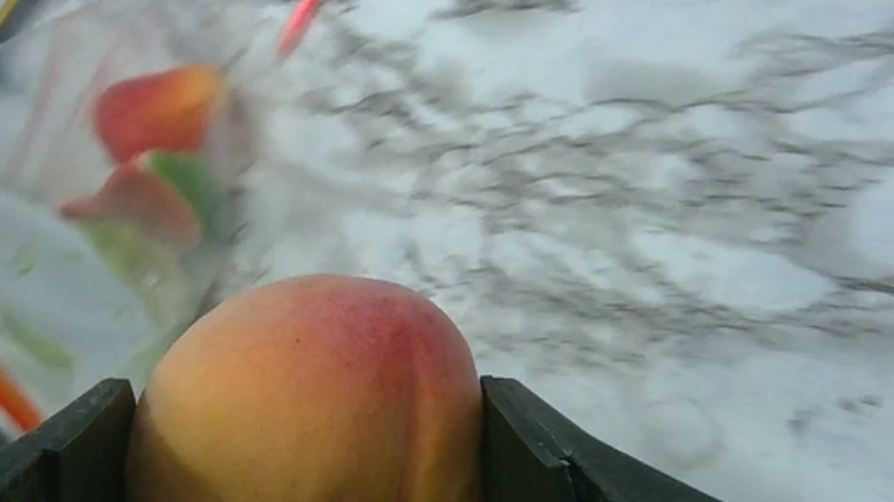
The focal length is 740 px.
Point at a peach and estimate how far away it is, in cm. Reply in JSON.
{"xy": [301, 468], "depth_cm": 11.7}
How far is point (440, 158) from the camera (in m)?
0.36
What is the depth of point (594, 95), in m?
0.33
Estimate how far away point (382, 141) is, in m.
0.38
